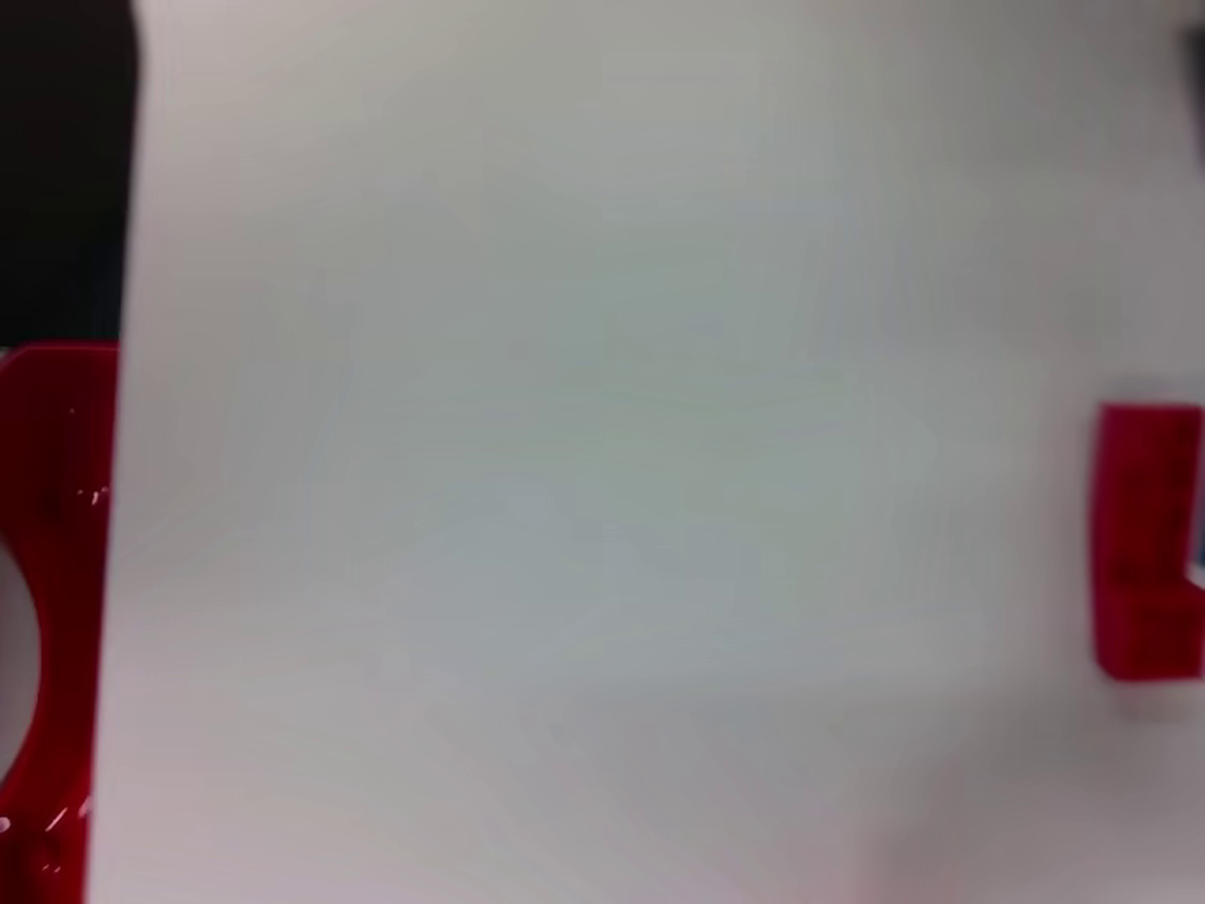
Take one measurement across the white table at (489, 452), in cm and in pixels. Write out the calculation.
Real span ~ 18.0 cm
Opposite edges: (119, 452), (1092, 452)
Span in pixels = 1092 - 119 = 973 px
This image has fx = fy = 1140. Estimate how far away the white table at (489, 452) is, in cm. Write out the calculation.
Depth = focal length * real span / span in pixels = 1140 * 18.0 / 973 = 21.1 cm
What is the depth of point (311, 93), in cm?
22.2
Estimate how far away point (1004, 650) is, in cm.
20.9
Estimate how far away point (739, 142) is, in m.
0.221
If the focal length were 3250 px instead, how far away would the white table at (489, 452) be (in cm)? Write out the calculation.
Depth = focal length * real span / span in pixels = 3250 * 18.0 / 973 = 60.1 cm
